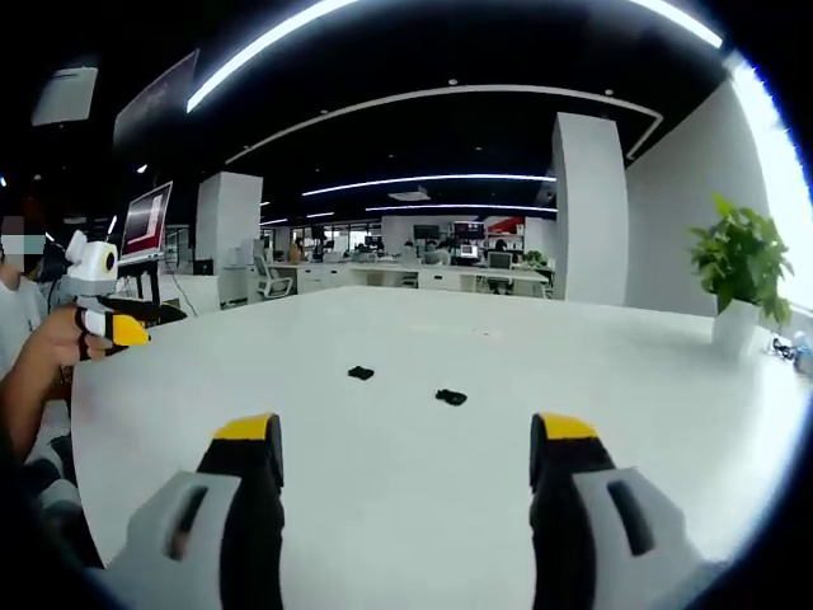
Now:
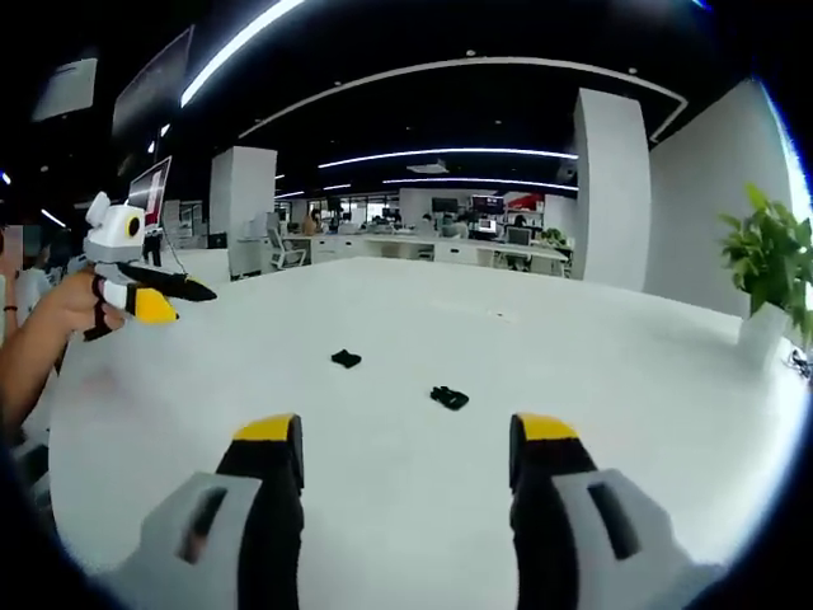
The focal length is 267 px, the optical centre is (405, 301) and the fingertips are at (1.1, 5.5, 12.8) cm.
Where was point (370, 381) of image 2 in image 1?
[381, 390]
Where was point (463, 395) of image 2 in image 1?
[461, 394]
